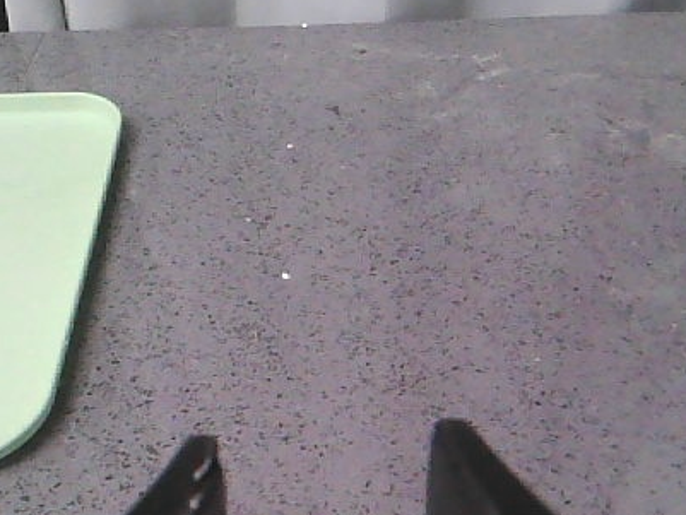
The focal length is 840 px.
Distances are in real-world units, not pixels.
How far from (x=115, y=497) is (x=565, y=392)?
190 mm

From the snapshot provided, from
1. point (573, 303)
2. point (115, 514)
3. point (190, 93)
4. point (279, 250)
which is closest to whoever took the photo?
point (115, 514)

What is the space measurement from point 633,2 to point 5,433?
51.8 cm

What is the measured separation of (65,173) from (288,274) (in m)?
0.149

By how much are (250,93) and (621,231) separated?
0.243 meters

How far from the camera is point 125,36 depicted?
59.1 centimetres

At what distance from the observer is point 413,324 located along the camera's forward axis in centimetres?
39.1

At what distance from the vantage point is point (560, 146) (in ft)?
1.620

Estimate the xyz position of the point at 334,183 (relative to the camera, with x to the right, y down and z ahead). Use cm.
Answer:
(-0.5, -4.1, 46.9)

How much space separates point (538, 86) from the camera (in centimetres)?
54.1

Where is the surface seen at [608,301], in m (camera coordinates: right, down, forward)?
(0.125, 0.021, 0.402)

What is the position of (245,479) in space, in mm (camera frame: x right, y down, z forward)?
(-38, 87, 330)

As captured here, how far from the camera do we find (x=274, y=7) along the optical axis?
61.1 centimetres

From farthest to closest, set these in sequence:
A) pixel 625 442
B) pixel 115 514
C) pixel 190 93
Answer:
pixel 190 93, pixel 625 442, pixel 115 514

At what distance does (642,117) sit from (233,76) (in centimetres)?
25.7

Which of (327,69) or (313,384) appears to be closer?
(313,384)

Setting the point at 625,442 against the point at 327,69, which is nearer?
the point at 625,442

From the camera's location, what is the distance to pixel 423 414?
35.4 centimetres

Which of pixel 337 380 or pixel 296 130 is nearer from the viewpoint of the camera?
pixel 337 380

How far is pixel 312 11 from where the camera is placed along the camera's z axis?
0.612 metres

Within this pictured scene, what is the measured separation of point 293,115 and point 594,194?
0.604 feet

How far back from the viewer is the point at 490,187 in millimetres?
466

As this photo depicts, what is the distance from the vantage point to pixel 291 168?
479mm
